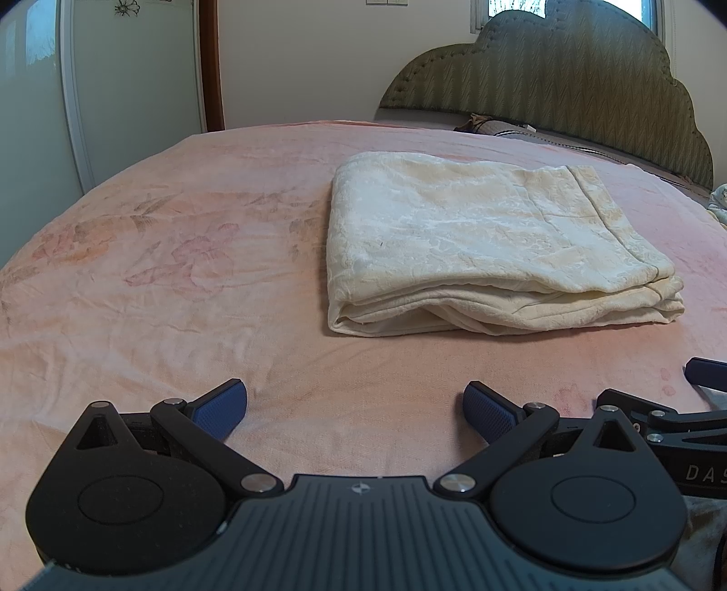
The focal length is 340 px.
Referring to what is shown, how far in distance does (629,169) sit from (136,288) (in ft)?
3.11

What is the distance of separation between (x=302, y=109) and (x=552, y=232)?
1318mm

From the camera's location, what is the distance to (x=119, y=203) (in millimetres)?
291

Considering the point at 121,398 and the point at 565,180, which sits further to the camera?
the point at 565,180

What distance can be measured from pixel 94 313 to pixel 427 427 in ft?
0.66

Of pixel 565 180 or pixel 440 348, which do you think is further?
pixel 565 180

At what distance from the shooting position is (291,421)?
0.439 feet

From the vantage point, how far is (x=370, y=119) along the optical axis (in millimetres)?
1244

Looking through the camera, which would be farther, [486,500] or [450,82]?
[450,82]

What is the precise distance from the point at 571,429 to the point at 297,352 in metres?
0.12

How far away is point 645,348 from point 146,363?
0.30 m

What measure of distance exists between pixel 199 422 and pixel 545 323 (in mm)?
167

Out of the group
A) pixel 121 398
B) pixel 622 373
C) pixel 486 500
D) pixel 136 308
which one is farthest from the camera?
pixel 136 308

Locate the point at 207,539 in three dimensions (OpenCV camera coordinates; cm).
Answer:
(-2.6, 4.0, 4.3)

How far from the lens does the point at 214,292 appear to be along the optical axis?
19.5cm

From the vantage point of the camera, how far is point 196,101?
1048mm

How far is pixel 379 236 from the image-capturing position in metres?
0.19

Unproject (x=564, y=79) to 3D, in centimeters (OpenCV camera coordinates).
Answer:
(85.2, -93.3, 98.2)

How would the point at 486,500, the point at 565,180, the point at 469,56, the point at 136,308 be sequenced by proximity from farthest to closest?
the point at 469,56 → the point at 565,180 → the point at 136,308 → the point at 486,500

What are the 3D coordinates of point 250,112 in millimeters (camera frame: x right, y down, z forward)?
(-462, -823, 1240)

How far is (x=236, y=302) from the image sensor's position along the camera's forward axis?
0.19 m

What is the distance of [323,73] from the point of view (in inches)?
44.76

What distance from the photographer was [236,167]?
0.38 meters
